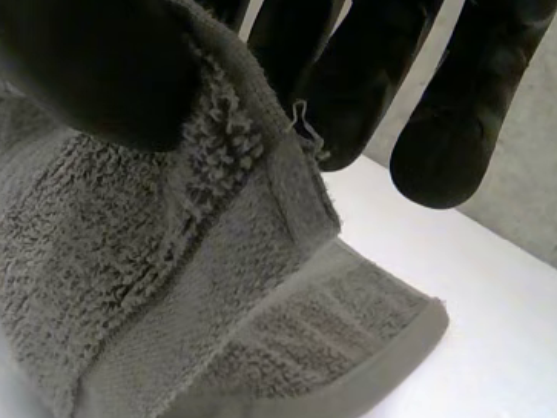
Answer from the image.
Estimate how far from the lens point column 517, row 277 is. Measure in inches. Just the number.
Answer:
22.4
Estimate how far from the lens point column 540, row 106 is. Measure in inches. Just the number.
Answer:
24.4
Estimate how far from the lens point column 537, row 240 is. Measure in inches. Just the number.
Answer:
25.4
Estimate how far from the lens point column 530, row 242 is. Measure in inches. Just the number.
Answer:
25.5
Estimate how far from the lens point column 556, row 240 is. Measure in inches. Just the number.
Answer:
25.2
Roughly how far is point column 537, row 240 from point column 517, row 277 in the actual scene, in inches? Just the number.
Answer:
3.8
Tell me how far it is between point column 556, row 240 and point column 530, row 242. Measure in inches. Just the number.
Answer:
1.0
